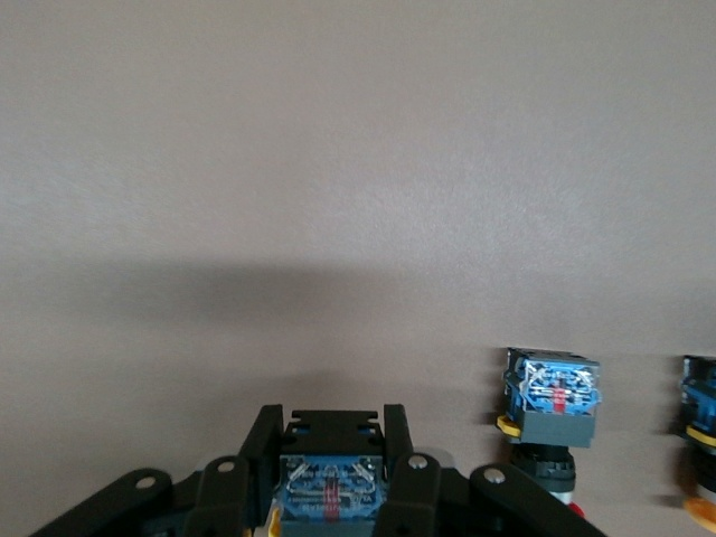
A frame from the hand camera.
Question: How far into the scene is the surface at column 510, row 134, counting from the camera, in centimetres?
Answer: 21.3 centimetres

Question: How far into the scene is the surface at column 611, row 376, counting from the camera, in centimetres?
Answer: 21.7 centimetres

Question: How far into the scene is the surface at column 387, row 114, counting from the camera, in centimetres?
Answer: 21.5 centimetres

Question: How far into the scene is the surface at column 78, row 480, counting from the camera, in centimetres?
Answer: 22.8 centimetres

